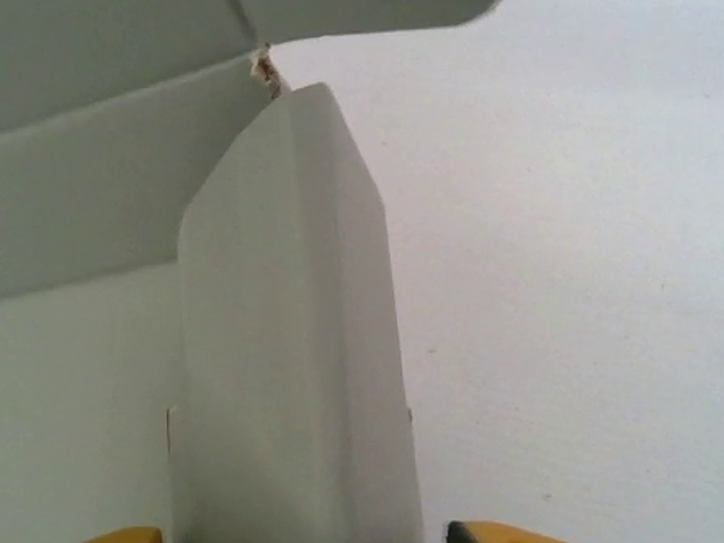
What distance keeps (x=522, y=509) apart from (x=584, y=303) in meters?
0.065

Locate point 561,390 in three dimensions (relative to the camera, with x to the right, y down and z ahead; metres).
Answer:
(0.059, 0.035, 0.191)

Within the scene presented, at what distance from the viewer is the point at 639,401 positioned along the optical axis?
0.616 ft

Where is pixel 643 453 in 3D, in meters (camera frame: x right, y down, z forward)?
(0.079, 0.052, 0.182)

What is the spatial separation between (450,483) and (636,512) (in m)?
0.051

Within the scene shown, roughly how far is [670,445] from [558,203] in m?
0.081

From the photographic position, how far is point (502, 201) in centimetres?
21.7

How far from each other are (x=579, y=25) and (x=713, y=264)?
3.88 inches

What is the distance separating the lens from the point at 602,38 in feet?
0.777

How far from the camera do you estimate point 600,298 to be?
0.201 metres

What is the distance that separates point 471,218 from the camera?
0.216 m

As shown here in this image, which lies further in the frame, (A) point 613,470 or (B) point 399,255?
(B) point 399,255

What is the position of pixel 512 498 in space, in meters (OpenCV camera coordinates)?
(0.043, 0.065, 0.181)

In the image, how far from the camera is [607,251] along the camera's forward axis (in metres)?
0.206

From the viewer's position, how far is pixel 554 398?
0.191 metres

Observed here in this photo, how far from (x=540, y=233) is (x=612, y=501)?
84mm

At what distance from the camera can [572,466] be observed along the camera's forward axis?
183 millimetres

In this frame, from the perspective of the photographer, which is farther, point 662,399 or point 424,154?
point 424,154

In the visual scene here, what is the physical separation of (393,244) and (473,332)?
0.131 ft

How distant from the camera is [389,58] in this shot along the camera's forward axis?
0.245 metres

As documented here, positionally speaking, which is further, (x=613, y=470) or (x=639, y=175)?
(x=639, y=175)
